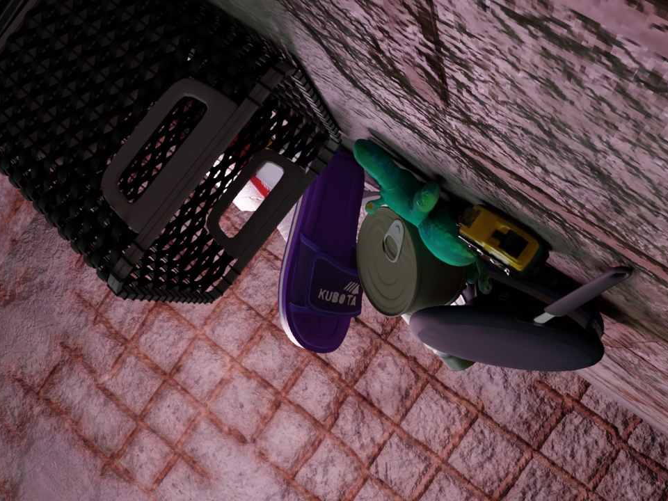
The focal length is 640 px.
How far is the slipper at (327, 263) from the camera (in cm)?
81.9
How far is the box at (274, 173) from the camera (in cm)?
93.3
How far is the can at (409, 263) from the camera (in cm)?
74.7
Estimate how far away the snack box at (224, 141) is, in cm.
90.5
